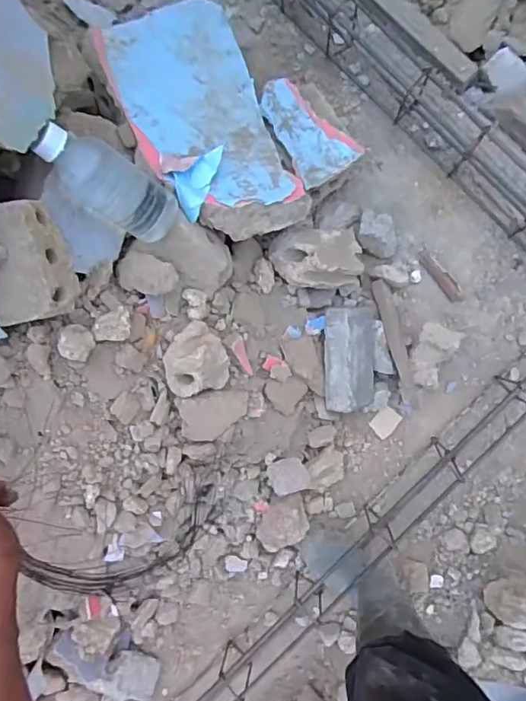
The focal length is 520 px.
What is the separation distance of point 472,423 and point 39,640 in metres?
0.933

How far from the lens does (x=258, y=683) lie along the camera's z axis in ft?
3.553

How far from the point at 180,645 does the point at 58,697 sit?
24.3cm

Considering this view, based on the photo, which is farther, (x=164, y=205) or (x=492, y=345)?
(x=492, y=345)

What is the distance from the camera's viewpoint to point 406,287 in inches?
45.90

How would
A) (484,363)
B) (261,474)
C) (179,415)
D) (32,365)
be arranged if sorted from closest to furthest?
(32,365), (179,415), (261,474), (484,363)

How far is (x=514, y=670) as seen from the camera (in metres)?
0.985

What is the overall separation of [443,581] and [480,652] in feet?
0.460

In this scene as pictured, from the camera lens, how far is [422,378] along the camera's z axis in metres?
1.084

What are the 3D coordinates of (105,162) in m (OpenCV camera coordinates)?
(-0.240, -0.287, 0.802)

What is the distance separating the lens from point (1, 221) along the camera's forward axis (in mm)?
737

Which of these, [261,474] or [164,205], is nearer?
[164,205]

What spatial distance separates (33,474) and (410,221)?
3.111ft

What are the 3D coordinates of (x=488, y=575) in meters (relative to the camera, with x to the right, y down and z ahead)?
(0.466, 0.466, 1.073)

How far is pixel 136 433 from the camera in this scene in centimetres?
90.1

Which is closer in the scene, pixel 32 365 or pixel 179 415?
pixel 32 365

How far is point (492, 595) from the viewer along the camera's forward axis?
105.0 centimetres

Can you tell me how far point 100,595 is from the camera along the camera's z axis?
38.29 inches

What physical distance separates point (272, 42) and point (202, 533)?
3.693 ft

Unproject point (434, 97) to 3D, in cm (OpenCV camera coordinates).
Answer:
(36.4, -53.6, 111.0)

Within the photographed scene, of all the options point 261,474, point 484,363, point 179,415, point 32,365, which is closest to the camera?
point 32,365

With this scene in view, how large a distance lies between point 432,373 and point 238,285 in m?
0.442

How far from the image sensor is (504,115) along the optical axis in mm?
1178
